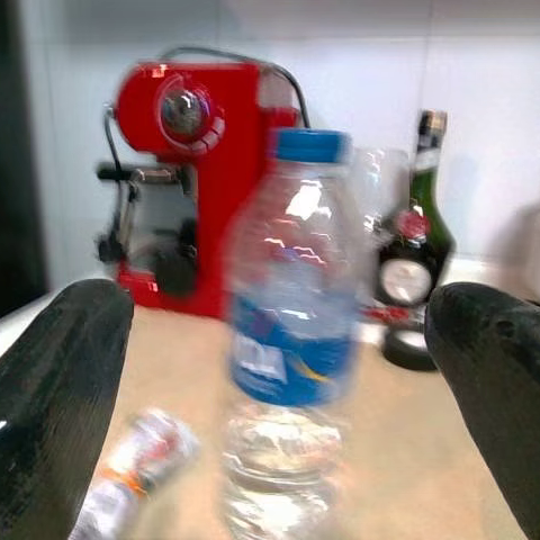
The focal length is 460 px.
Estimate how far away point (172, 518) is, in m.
0.253
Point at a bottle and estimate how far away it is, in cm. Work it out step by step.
Location: (293, 272)
Edge pixels: (232, 333), (352, 336)
Size in pixels = sqrt((352 - 232)**2 + (336 - 333)**2) = 120 px
Real size ~ 5.1 cm
Depth = focal length * real size / size in pixels = 460 * 5.1 / 120 = 19.6 cm
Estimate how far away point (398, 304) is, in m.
0.559
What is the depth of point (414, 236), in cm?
54.3
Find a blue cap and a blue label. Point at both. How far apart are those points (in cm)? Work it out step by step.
Blue cap: at (297, 145), depth ~ 18.2 cm
Blue label: at (280, 368), depth ~ 18.7 cm
Offset across the image ~ 9.1 cm
Depth offset = 18.7 - 18.2 = 0.5 cm
Total distance = sqrt(offset across the image**2 + depth offset**2) = sqrt(9.1**2 + 0.5**2) = 9.1 cm
